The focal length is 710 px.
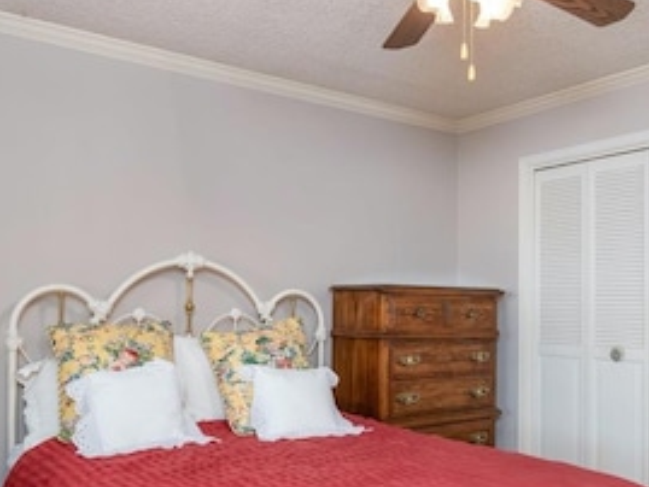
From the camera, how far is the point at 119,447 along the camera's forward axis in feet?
8.50

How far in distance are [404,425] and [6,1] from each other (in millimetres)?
2677

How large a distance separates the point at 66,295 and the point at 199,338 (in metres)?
0.64

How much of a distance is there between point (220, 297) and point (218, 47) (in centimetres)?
123

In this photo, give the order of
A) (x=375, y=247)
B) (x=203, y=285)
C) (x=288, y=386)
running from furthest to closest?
(x=375, y=247) > (x=203, y=285) > (x=288, y=386)

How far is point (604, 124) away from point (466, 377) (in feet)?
5.22

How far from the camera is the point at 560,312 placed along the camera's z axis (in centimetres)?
409

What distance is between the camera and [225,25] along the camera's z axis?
3.24 m

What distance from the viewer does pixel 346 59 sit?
143 inches

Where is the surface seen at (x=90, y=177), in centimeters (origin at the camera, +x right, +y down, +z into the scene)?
(-108, -29, 337)

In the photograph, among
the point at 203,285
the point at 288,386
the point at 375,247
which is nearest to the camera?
the point at 288,386

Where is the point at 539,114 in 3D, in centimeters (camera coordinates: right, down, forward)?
(129, -75, 429)

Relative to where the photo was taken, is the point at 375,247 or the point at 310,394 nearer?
the point at 310,394

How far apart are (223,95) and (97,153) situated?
0.75 metres

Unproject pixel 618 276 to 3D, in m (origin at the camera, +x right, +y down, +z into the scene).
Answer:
(1.60, 0.19, 3.81)

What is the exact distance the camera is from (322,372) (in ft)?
10.7

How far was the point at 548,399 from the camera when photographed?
4.11m

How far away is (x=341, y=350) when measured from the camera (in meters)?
3.95

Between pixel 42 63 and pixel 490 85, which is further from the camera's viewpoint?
pixel 490 85

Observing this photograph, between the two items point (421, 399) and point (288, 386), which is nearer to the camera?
point (288, 386)

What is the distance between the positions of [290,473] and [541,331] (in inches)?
93.6

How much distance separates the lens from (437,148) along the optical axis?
474 cm

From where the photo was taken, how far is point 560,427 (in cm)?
402
